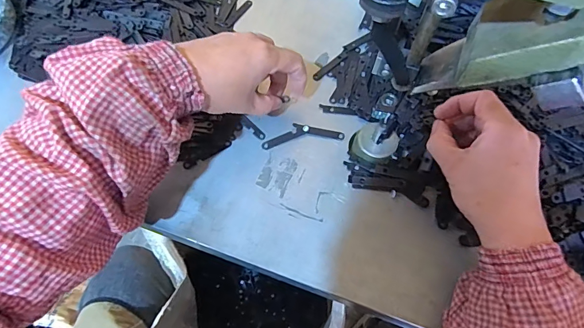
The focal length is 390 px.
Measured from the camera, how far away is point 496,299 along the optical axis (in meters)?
0.27

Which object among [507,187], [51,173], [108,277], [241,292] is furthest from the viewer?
[241,292]

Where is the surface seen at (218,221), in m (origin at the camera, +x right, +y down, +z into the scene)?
(-0.068, 0.053, 0.359)

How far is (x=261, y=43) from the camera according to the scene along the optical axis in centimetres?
32.6

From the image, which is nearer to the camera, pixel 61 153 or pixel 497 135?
pixel 61 153

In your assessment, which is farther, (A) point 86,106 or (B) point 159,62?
(B) point 159,62

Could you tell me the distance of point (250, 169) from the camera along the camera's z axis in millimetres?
382

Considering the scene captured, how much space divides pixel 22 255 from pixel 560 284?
355 millimetres

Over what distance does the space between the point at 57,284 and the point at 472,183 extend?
310mm

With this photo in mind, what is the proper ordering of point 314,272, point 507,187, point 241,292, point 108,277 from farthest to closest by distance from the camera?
point 241,292, point 108,277, point 314,272, point 507,187

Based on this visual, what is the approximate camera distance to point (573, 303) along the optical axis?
0.26 metres

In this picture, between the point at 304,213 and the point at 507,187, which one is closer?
the point at 507,187

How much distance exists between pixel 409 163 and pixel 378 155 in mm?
31

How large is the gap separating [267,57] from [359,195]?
155 millimetres

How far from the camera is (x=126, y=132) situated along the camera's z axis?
281 mm

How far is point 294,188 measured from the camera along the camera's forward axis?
0.38 m

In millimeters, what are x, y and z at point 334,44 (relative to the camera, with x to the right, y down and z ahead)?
(49, -139, 449)

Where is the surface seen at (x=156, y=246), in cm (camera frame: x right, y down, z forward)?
(-21.0, 12.8, 60.2)

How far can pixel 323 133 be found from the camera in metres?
0.40

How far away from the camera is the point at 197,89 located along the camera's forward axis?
30.1 centimetres

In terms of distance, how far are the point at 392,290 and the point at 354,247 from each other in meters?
0.05

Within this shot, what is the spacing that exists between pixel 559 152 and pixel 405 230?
17.1 centimetres

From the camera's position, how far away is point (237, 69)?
31.8 centimetres
